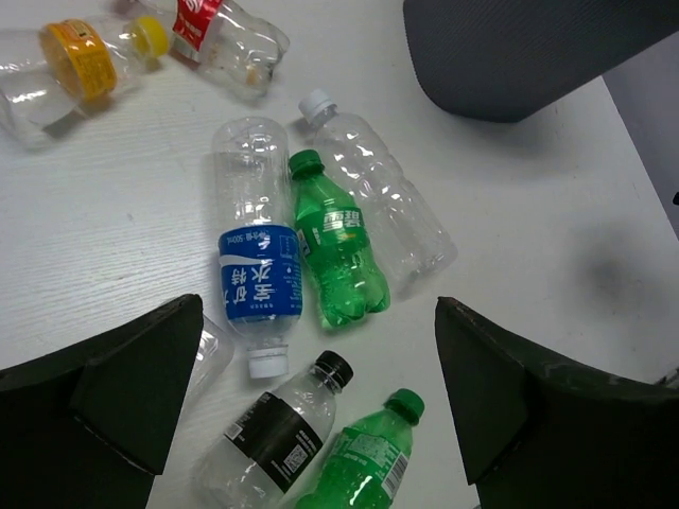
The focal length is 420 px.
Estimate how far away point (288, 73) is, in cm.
44.2
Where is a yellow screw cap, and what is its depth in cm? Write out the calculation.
Pixel: (152, 42)
Edges: (133, 44), (164, 29)
Size in pixels = √((164 − 133)² + (44 − 29)²) = 34 px
Actual size ≈ 2.9 cm
Depth = focal length × actual size ÷ size in pixels = 420 × 2.9 ÷ 34 = 35.8 cm
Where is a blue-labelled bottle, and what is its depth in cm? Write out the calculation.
Pixel: (258, 244)
Edges: (246, 118), (270, 376)
Size in pixels = √((270 − 246)² + (376 − 118)²) = 259 px
Actual size ≈ 20.9 cm
Depth = focal length × actual size ÷ size in pixels = 420 × 20.9 ÷ 259 = 33.9 cm
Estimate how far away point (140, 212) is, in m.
0.34
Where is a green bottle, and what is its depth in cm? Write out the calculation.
Pixel: (352, 285)
Edges: (310, 151), (359, 319)
Size in pixels = √((359 − 310)² + (319 − 151)²) = 175 px
Actual size ≈ 15.7 cm
Depth = focal length × actual size ÷ size in pixels = 420 × 15.7 ÷ 175 = 37.7 cm
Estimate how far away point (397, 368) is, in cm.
40.2
